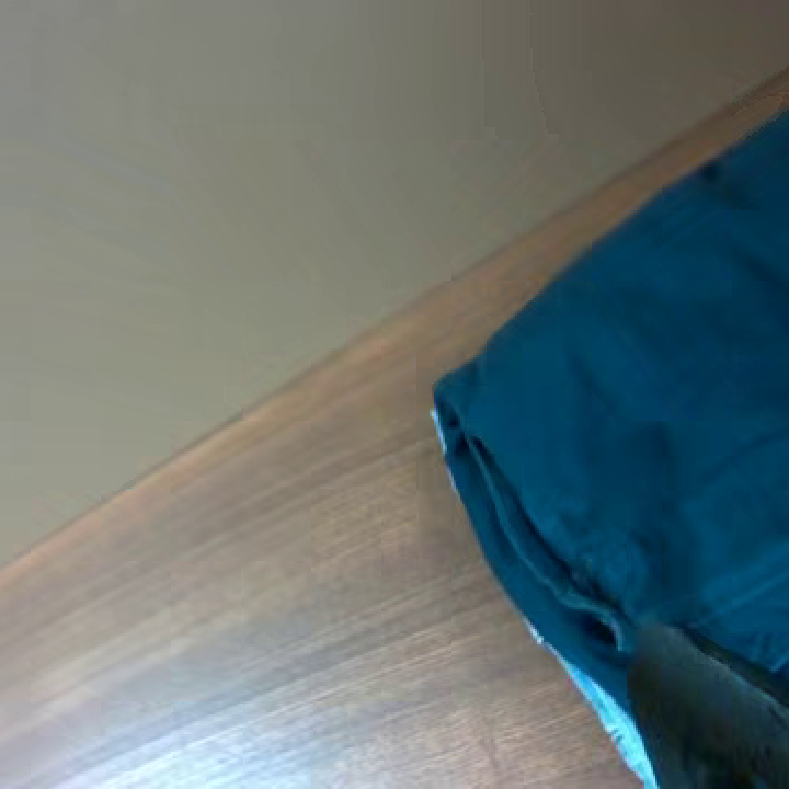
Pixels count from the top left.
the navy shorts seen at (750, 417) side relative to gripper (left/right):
Right.
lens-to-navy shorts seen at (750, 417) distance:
27 cm.
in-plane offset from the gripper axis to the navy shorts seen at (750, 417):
Right 17 cm and down 5 cm.
